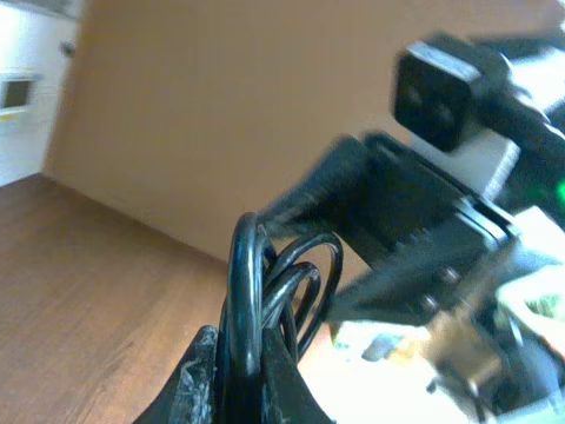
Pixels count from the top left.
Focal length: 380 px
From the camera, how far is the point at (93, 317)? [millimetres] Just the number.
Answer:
592
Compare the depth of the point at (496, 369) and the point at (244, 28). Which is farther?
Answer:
point at (496, 369)
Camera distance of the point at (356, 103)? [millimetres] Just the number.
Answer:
815
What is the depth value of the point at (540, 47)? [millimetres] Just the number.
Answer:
228
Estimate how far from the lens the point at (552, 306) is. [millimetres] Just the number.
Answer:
2232
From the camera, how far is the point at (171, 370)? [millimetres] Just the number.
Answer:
580
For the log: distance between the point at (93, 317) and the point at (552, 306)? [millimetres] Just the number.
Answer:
2447
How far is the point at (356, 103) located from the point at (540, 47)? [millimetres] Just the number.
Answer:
603
